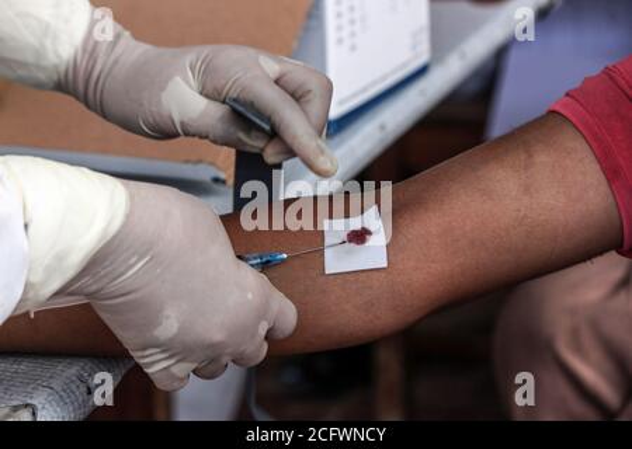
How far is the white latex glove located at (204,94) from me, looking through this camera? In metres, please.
~0.974 m
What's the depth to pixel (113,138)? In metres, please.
~1.097 m
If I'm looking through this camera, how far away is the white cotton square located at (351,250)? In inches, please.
~39.5 in
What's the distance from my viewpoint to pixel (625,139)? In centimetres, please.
~99.3 cm
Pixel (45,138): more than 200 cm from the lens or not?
no
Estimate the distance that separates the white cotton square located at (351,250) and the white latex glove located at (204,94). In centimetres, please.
~13.5 cm
